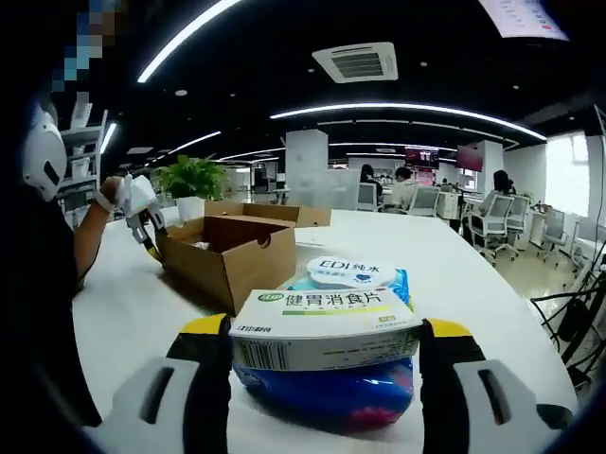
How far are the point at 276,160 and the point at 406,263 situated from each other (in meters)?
5.015

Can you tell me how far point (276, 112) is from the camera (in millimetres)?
3608

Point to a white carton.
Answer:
(322, 331)

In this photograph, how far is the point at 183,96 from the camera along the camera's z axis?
2.295m

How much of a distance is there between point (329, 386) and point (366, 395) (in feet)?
0.082

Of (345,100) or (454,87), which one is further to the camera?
(345,100)

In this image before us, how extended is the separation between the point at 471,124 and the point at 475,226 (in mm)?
2908

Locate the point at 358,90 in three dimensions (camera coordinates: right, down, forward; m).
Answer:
(0.754, -2.472, 2.806)

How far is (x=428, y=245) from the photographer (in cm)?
51.6

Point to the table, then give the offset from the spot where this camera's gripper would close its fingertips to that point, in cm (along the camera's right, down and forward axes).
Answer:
(473,284), offset (29.6, 4.8, 16.0)

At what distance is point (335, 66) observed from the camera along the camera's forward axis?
6.584 feet

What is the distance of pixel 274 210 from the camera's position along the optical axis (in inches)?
21.09

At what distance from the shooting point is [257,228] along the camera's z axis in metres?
0.391

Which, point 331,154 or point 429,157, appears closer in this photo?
point 429,157

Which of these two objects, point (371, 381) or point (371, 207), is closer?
point (371, 381)

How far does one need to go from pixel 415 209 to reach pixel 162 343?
8.708ft

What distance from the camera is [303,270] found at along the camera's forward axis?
0.388m

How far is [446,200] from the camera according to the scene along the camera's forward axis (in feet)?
10.095

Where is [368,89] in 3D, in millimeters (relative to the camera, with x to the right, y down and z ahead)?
(922, -2454, 2724)

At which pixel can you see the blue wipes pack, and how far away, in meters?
[331, 377], 0.103 meters
